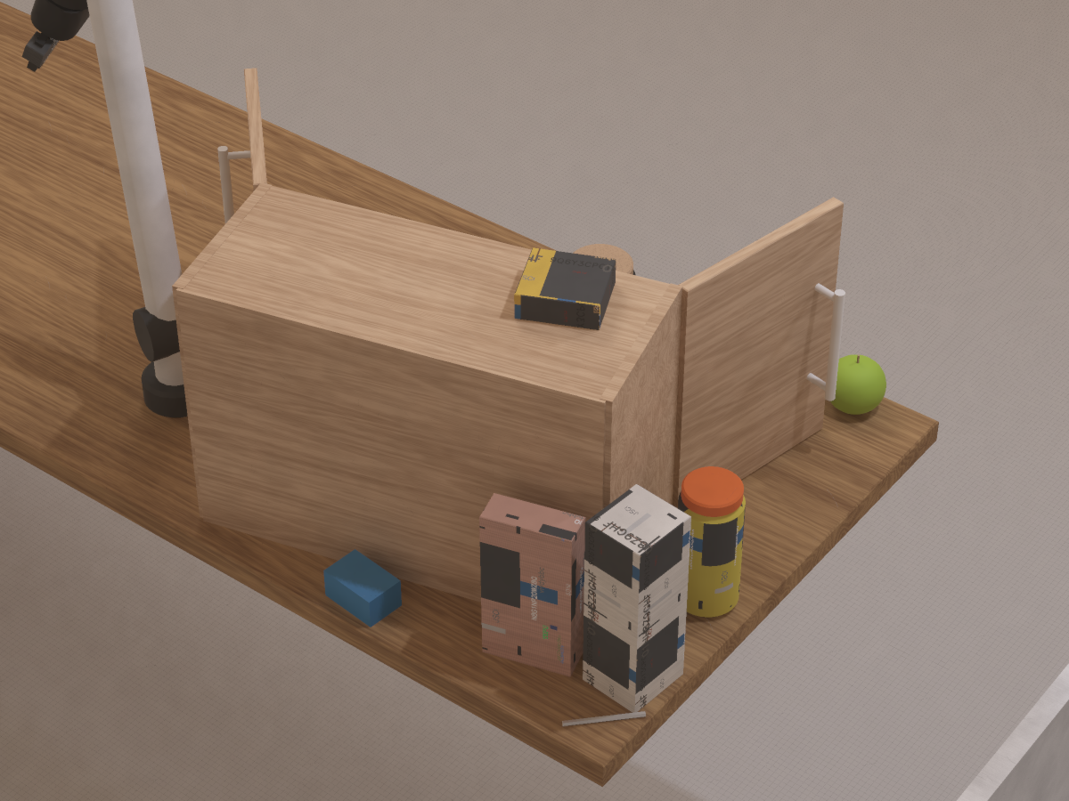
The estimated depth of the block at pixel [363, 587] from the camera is 2.4 metres.
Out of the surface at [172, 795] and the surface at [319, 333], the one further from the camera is the surface at [172, 795].
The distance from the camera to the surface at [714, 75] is 4.7 metres.
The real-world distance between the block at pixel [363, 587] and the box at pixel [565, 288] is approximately 0.4 metres.
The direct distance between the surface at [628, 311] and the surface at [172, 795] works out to 1.3 metres.
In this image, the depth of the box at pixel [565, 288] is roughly 2.3 metres.
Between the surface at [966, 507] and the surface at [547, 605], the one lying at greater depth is the surface at [966, 507].
